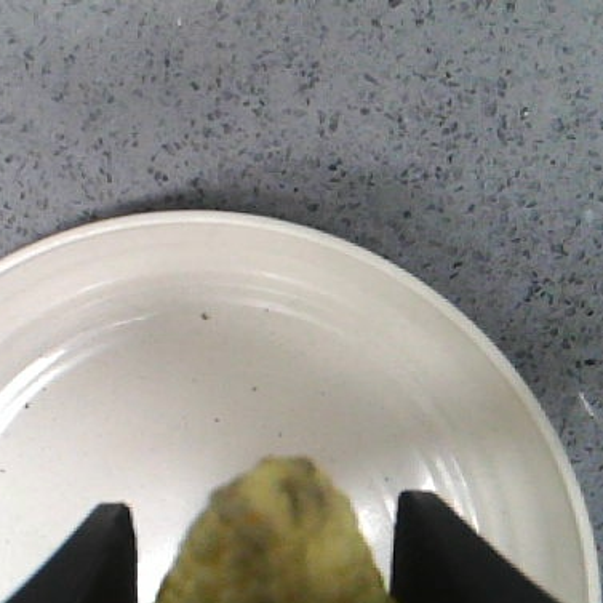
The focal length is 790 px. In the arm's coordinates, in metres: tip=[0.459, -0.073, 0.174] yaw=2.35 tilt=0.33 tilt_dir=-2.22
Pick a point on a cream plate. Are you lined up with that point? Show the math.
Cream plate: at (127, 360)
Going straight down, the gripper lands at: (265, 549)
Error right in the picture: about -0.042 m
Error up in the picture: about 0.022 m
Picture right, in the arm's axes = (cos(yaw), sin(yaw)) = (cos(2.35), sin(2.35)) = (-0.703, 0.711)
Picture up, in the arm's axes = (-sin(yaw), cos(yaw)) = (-0.711, -0.703)
Move = error right * picture right + error up * picture up = -0.042 * (-0.703, 0.711) + 0.022 * (-0.711, -0.703) = (0.014, -0.045) m
Target = tip + move = (0.459, -0.073) + (0.014, -0.045) = (0.473, -0.118) m
Distance to move = sqrt(0.014^2 + (-0.045)^2) = 0.047 m
Lined up (within 0.02 m)? 0.047 >= 0.02, so no
